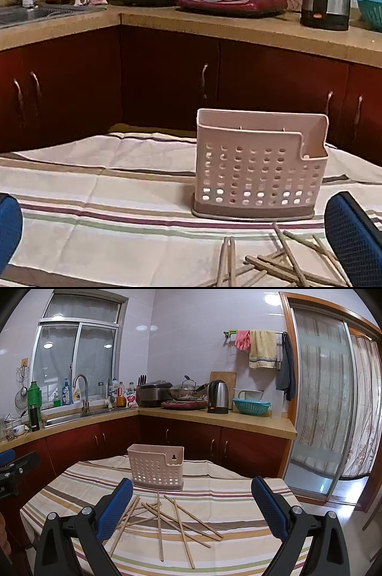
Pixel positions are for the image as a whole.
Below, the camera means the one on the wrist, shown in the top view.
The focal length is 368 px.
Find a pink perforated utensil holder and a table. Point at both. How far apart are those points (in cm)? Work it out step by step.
Pink perforated utensil holder: at (260, 172), depth ≈ 47.1 cm
Table: at (56, 245), depth ≈ 43.5 cm
Difference across the image ≈ 28.5 cm
Depth difference = 47.1 − 43.5 = 3.6 cm
Total distance = √(difference across the image² + depth difference²) = √(28.5² + 3.6²) = 28.7 cm
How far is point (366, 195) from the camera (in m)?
0.542
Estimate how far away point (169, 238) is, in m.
0.464
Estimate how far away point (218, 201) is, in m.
0.498
